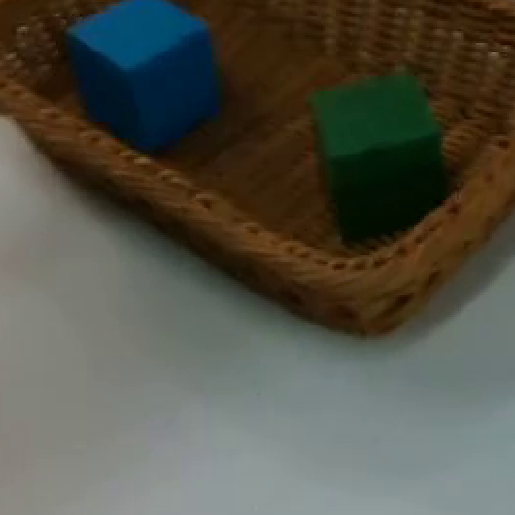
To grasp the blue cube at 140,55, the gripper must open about 7.4 cm.
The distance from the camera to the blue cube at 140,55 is 55.3 cm.
